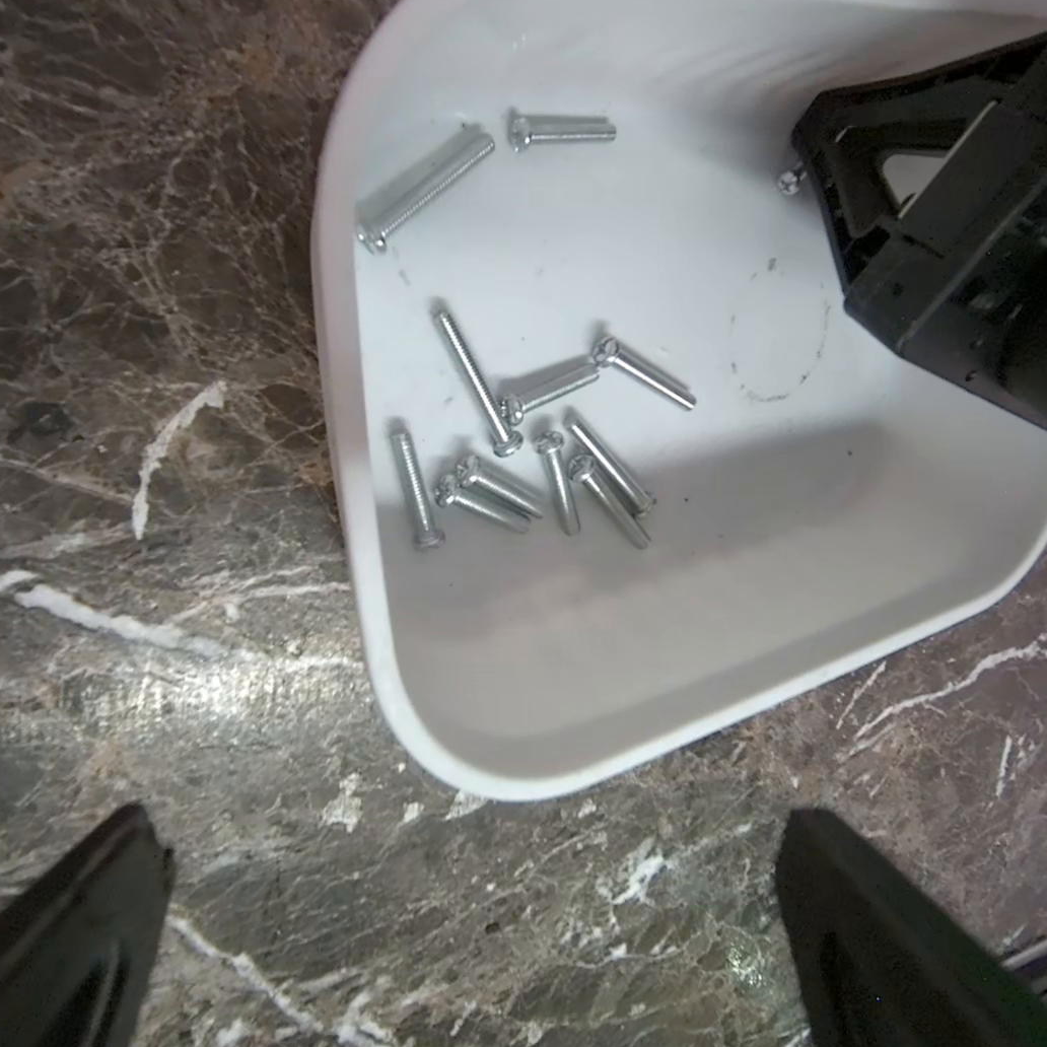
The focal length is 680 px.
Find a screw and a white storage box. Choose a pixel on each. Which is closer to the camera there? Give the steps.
Screw: pixel (444, 321), depth: about 17.9 cm
White storage box: pixel (856, 498), depth: about 25.4 cm
Compare the depths: 17.9 < 25.4
Closer: screw
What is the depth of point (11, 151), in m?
0.14
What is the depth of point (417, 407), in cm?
18.3
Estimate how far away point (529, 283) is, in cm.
18.9
